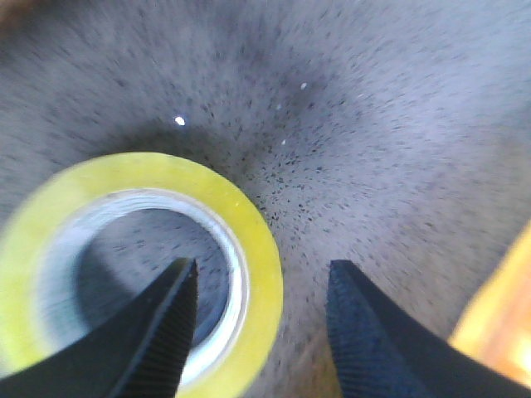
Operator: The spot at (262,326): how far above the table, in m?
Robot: 0.039m.
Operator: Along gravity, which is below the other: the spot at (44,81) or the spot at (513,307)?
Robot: The spot at (44,81).
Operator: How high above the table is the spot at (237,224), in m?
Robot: 0.040m.
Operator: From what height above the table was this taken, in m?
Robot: 0.216m.
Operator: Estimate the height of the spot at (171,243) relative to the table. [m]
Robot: 0.000m.
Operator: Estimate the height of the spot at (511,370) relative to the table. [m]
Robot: 0.035m.
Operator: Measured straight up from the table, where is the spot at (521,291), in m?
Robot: 0.035m.
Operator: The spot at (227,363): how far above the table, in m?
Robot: 0.038m.
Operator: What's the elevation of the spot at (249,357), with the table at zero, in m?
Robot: 0.038m.
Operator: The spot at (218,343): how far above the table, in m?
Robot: 0.032m.
